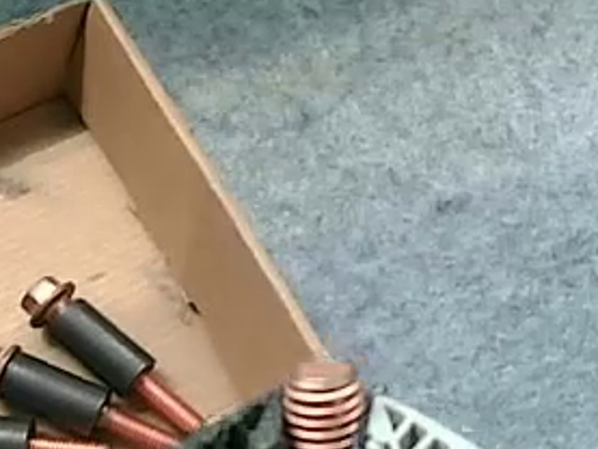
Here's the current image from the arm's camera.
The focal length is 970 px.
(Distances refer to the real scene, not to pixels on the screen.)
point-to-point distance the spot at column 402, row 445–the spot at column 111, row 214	26.2 cm
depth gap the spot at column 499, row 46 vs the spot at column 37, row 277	5.5 cm
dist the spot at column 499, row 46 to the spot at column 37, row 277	20.7 cm
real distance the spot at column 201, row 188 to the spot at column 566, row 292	15.0 cm
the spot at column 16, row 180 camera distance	36.5 cm
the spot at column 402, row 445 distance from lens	11.7 cm
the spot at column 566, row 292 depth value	37.2 cm
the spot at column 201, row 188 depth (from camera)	32.0 cm
